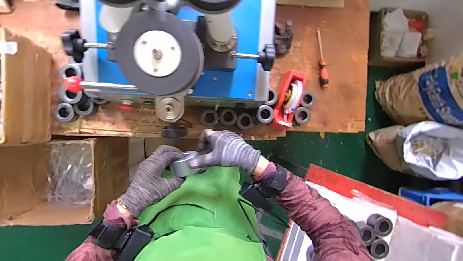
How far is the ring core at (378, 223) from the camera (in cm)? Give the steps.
Edge pixels: (370, 214), (389, 233)
Real size parallel to the image plane: about 8.5 cm
Size in the image = sqrt((389 - 370)^2 + (233 - 214)^2) = 27 px
Focal length: about 210 px
Depth = focal length * real size / size in the image = 210 * 8.5 / 27 = 66.1 cm
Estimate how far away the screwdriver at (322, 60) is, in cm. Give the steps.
Edge pixels: (319, 29), (322, 88)
Real size parallel to the image plane: about 22.3 cm
Size in the image = sqrt((322 - 319)^2 + (88 - 29)^2) = 59 px
Depth = focal length * real size / size in the image = 210 * 22.3 / 59 = 79.4 cm
